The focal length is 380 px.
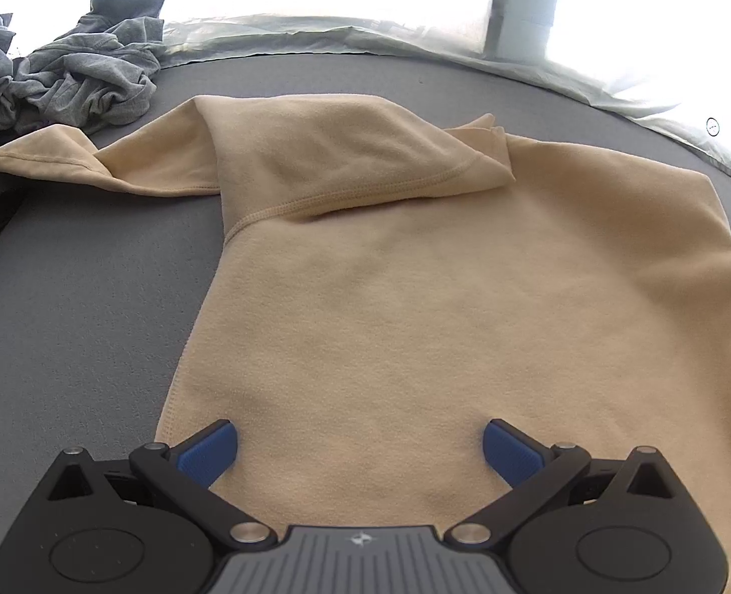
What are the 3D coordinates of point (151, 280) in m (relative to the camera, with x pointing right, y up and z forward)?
(-0.122, 0.012, 0.189)

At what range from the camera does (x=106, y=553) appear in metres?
0.041

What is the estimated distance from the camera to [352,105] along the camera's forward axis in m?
0.196

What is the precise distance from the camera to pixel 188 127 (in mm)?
241

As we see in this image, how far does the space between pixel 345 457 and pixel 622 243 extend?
207mm

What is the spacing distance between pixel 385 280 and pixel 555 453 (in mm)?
113

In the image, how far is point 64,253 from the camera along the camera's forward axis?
0.207 m

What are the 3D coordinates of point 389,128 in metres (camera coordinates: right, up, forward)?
(0.014, 0.096, 0.198)

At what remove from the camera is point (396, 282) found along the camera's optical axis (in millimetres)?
180

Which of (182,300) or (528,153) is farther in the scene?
(528,153)

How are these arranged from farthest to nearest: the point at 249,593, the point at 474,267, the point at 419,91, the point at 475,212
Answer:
the point at 419,91
the point at 475,212
the point at 474,267
the point at 249,593

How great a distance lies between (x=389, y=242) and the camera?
19.3 cm

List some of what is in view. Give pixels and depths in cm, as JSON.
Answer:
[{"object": "dark grey table", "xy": [70, 292], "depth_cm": 18.7}, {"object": "beige sweatshirt", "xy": [436, 297], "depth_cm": 17.7}]

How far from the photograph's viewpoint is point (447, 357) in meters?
0.159

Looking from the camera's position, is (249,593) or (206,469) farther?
(206,469)

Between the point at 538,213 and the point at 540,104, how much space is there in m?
0.201

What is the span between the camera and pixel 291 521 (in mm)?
119

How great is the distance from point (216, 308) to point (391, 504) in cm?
11.2
